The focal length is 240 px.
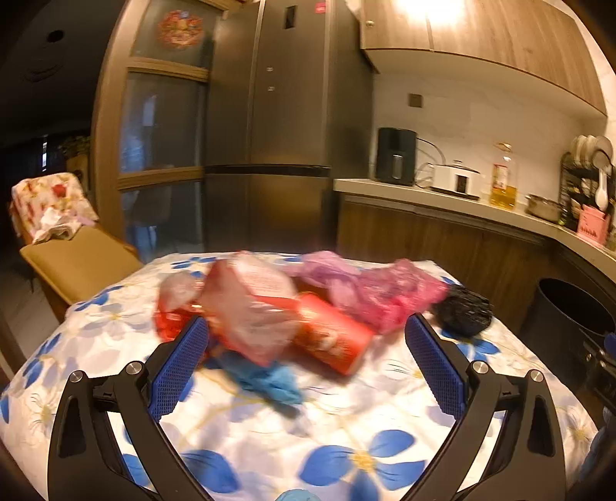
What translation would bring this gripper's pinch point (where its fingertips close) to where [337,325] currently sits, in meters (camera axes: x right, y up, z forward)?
(0.030, -0.034, 0.086)

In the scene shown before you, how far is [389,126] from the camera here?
1.245 metres

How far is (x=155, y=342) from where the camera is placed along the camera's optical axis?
22.0 cm

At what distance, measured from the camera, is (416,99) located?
3.638 ft

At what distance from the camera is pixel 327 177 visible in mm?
889

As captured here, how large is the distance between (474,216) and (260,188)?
2.897 feet

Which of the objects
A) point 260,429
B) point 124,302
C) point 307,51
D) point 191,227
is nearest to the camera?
point 260,429

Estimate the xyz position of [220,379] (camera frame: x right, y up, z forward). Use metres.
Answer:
(-0.083, -0.121, 0.195)

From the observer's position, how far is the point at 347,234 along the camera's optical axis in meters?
1.005

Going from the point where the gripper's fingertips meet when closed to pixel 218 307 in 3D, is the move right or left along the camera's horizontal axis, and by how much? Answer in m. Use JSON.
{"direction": "left", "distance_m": 0.069}

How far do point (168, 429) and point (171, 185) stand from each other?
1236mm

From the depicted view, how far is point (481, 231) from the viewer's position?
72.4 cm

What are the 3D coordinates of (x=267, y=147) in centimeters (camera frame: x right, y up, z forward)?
(-16.1, 43.4, 91.6)

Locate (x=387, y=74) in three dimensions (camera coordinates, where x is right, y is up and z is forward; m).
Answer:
(0.510, 1.119, 1.129)

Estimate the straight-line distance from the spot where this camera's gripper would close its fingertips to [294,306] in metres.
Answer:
0.045

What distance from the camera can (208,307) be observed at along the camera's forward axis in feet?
0.596

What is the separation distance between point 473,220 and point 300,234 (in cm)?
69.4

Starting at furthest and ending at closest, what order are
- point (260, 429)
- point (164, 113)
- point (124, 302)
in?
1. point (164, 113)
2. point (124, 302)
3. point (260, 429)

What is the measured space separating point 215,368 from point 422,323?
0.660ft

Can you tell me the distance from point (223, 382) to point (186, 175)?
1207 mm

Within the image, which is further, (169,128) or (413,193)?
(169,128)

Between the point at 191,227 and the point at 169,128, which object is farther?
the point at 191,227

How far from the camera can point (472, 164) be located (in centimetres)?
106.5

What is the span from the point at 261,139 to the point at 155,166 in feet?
1.888

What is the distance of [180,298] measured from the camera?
205mm

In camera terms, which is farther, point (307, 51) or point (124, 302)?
point (307, 51)

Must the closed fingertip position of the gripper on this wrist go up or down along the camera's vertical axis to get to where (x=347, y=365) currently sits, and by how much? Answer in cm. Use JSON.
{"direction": "down", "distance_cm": 6.9}
